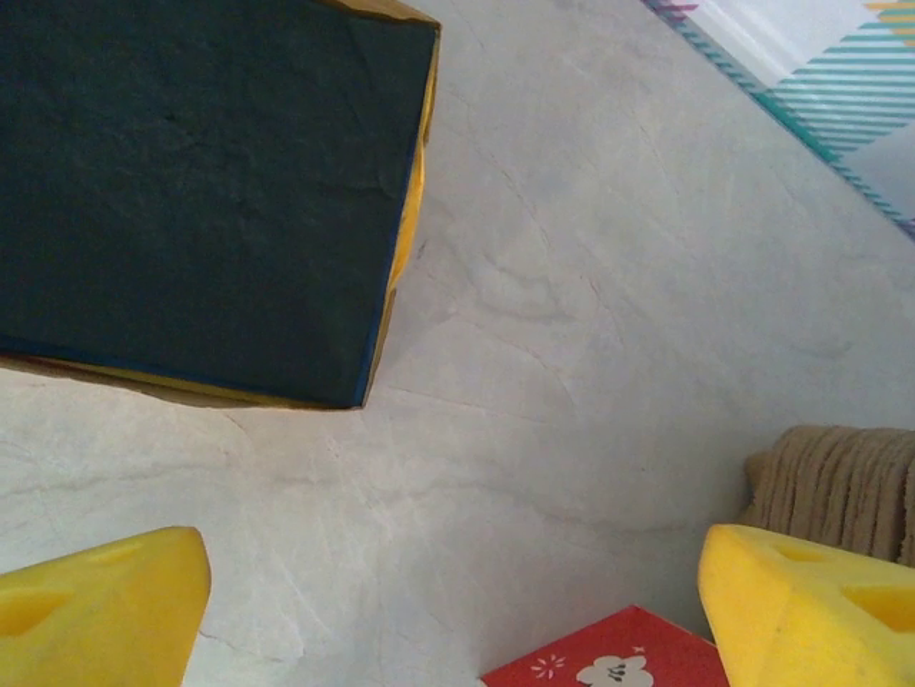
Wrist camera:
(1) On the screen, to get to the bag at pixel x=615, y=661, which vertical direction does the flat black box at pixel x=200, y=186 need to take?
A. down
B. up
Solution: A
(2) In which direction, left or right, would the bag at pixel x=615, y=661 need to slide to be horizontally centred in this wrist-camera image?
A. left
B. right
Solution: A
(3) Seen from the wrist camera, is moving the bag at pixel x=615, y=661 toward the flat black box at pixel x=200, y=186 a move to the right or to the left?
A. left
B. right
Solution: A
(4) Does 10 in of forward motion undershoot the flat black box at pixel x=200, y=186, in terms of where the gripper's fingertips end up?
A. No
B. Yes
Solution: A
